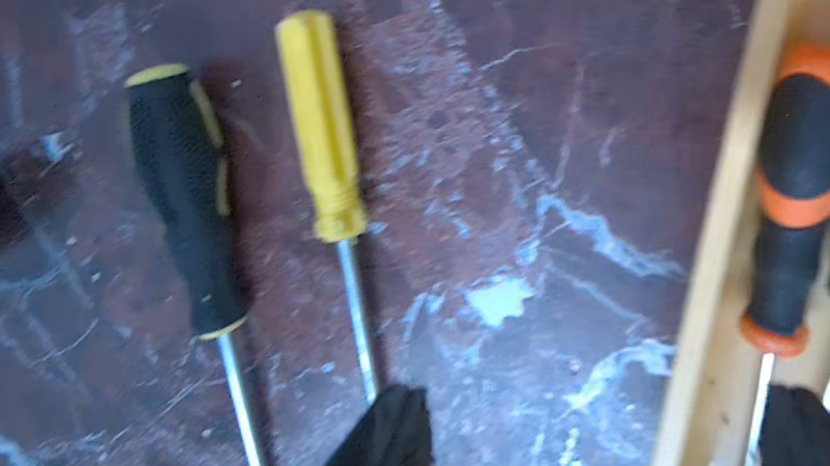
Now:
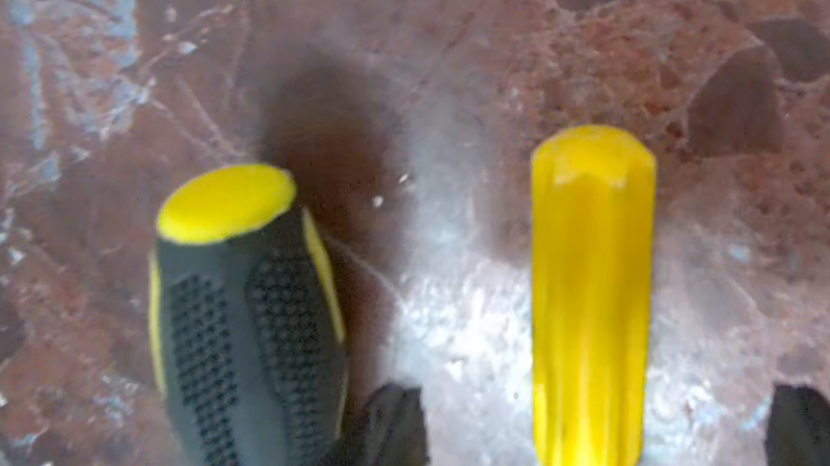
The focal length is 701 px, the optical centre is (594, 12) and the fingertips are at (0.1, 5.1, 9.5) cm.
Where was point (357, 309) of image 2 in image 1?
[231, 142]
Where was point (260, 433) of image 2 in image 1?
[173, 174]
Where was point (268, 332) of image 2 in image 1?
[174, 124]
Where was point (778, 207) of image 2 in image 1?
[410, 41]
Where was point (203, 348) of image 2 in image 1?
[144, 133]
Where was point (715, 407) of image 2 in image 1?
[404, 156]
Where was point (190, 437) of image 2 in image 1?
[144, 182]
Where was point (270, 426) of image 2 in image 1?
[177, 170]
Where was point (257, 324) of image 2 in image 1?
[168, 118]
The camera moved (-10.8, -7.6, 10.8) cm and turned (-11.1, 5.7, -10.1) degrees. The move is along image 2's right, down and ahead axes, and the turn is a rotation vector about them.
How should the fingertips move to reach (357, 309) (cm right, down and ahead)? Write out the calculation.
Same point in image 1: (231, 142)
Lens distortion: small
With the camera's turn undone = (231, 142) rotated by (11.1, -5.7, 10.1) degrees = (135, -66)
Shift in y = -66 − 309 = -375 px
Pixels from centre = -66 − 12 = -78 px
Depth = (focal length × move down − pixels from centre × move ahead) ÷ shift = (701 × (-7.6) − (-78) × 10.8) ÷ (-375) = (-5327.6 − (-842.4)) ÷ (-375) = -4485.2 ÷ (-375) = 12.0 cm
Right of the camera ≈ -4.1 cm
Down from the camera ≈ 4.8 cm
Offset = (right, down, depth) − fingertips = (-4.1, 4.8, 12.0) − (0.1, 5.1, 9.5) = (-4.2, -0.3, 2.5) cm
Would closing now pinch that exact spot? no
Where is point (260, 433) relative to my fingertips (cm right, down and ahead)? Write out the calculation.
Same point in image 1: (173, 174)
Lens distortion: small
With the camera's turn undone = (173, 174) rotated by (11.1, -5.7, 10.1) degrees = (68, -44)
Shift in y = -44 − 433 = -477 px
Pixels from centre = -44 − 12 = -56 px
Depth = (focal length × move down − pixels from centre × move ahead) ÷ shift = (701 × (-7.6) − (-56) × 10.8) ÷ (-477) = (-5327.6 − (-604.8)) ÷ (-477) = -4722.8 ÷ (-477) = 9.9 cm
Right of the camera ≈ -4.7 cm
Down from the camera ≈ 5.6 cm
Offset = (right, down, depth) − fingertips = (-4.7, 5.6, 9.9) − (0.1, 5.1, 9.5) = (-4.8, 0.5, 0.4) cm
Would closing now pinch that exact spot? maybe
